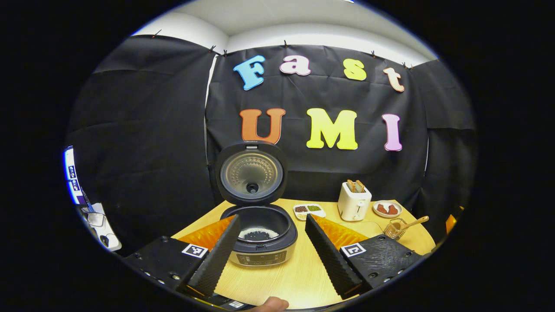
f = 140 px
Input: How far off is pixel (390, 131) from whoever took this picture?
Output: Looks like 66.7 cm.
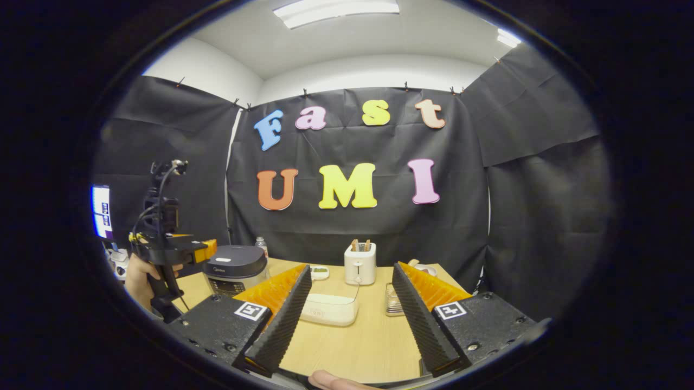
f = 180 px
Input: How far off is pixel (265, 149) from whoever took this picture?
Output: Looks like 112.7 cm.
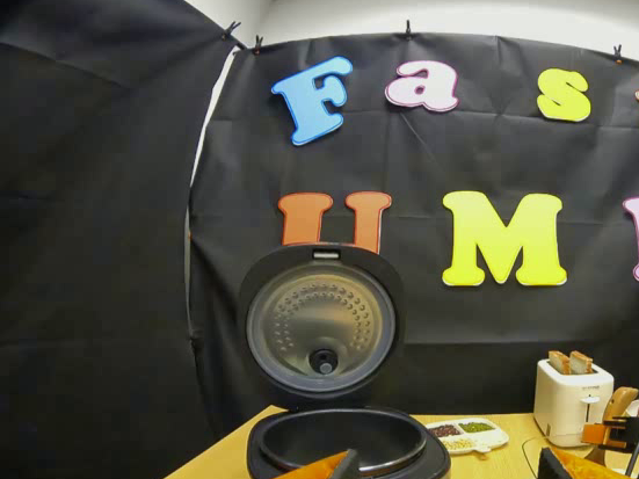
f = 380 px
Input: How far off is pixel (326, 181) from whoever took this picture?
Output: Looks like 101.2 cm.
